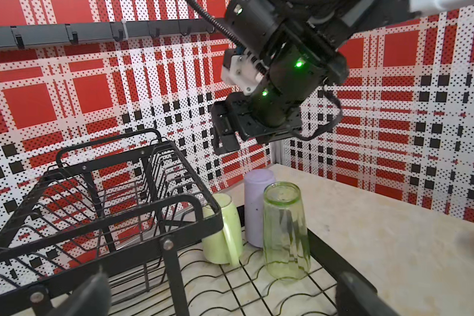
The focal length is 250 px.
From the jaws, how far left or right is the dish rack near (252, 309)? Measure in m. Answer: Right by 0.051m
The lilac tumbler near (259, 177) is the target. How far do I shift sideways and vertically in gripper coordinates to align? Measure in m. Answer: Right by 0.077m, down by 0.181m
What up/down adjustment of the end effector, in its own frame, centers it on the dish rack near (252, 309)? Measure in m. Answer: Down by 0.312m
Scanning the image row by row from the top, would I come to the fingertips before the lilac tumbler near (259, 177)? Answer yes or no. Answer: No
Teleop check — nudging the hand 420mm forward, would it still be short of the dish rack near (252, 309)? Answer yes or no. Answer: No
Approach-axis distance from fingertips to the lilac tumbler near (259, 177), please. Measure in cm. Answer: 34.5cm
